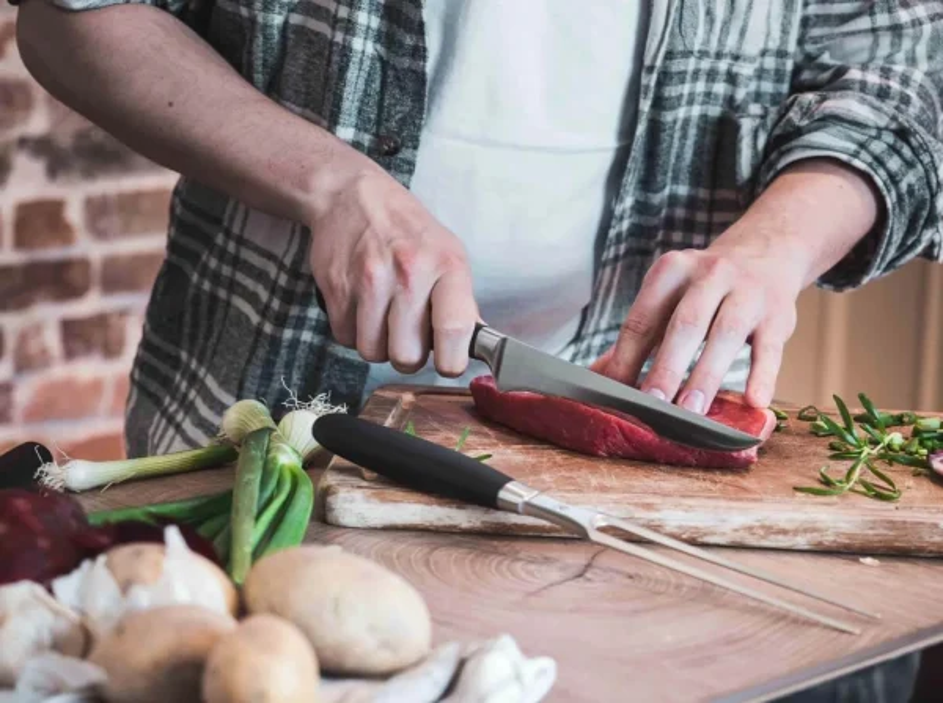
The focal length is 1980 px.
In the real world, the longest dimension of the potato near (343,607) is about 8.3 cm.
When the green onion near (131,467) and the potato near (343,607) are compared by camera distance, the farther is the green onion.
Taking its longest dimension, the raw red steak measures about 17.1 cm.
